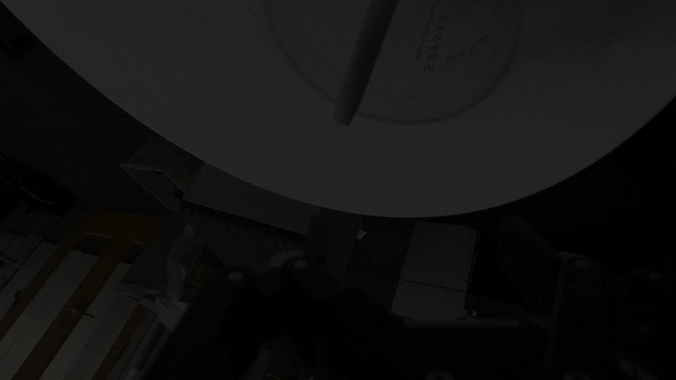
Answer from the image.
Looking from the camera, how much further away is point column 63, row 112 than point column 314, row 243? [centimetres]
by 244 cm
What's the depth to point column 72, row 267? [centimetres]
Its depth is about 469 cm.
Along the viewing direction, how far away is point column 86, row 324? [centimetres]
397 cm.
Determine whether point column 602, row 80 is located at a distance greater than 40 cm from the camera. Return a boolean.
False
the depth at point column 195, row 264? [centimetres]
Around 248 cm.
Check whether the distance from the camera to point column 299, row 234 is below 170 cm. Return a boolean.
True
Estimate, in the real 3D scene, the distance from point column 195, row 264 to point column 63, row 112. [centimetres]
About 135 cm.
